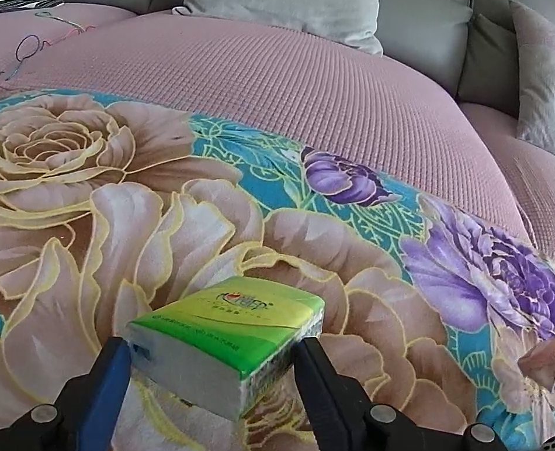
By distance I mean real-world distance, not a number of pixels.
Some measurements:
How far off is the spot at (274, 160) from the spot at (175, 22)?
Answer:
A string stretched from the spot at (175, 22) to the spot at (274, 160) would measure 447 mm.
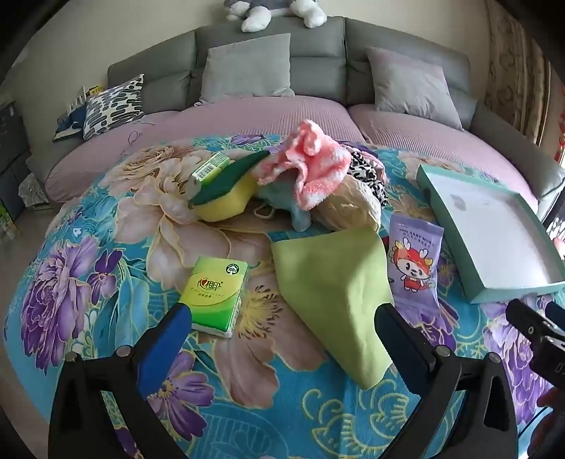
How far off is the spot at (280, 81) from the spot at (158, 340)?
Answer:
A string stretched from the spot at (158, 340) to the spot at (280, 81) would measure 921 mm.
